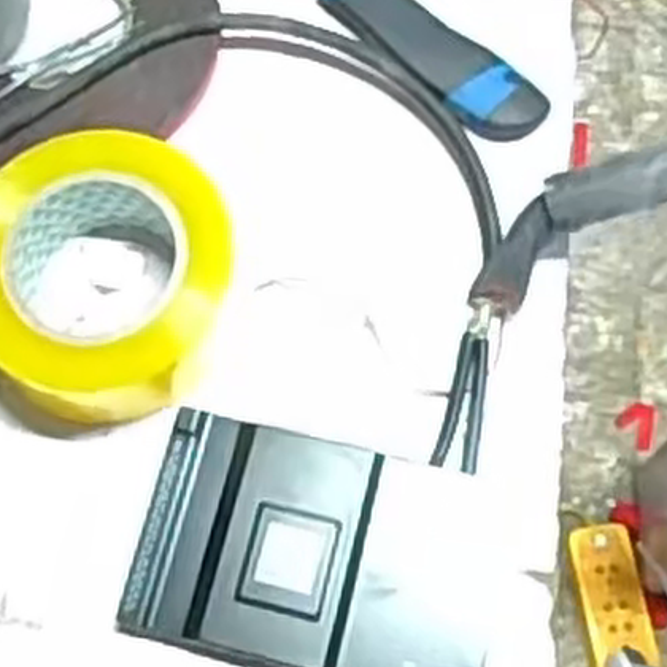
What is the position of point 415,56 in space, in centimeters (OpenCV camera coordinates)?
(4.3, -14.5, 64.4)

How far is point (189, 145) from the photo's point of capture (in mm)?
653

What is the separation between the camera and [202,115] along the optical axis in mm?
655

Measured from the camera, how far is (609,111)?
1.47 meters

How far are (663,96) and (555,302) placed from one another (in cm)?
93.2

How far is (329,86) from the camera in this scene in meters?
0.65

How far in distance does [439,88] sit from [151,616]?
0.968 ft

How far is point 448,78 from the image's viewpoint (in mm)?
638

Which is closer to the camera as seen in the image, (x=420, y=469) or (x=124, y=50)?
(x=420, y=469)

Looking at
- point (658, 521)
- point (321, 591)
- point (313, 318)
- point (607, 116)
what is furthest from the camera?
point (607, 116)

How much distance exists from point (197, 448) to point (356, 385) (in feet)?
0.27

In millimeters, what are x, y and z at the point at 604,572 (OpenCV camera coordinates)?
(269, 237, 1268)

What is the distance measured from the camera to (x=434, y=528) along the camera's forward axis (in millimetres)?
571

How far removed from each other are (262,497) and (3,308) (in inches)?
5.62

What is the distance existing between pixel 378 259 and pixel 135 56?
0.553ft

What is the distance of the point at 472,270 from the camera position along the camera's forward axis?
0.62m

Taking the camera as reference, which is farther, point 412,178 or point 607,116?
point 607,116

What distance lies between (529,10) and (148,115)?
213 mm

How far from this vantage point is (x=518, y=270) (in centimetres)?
60.4

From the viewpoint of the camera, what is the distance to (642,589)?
1269mm

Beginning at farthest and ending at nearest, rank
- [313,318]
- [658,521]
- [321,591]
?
[658,521] → [313,318] → [321,591]

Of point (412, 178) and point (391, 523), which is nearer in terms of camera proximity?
point (391, 523)

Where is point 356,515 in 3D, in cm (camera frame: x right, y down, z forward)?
(1.0, 8.1, 56.8)
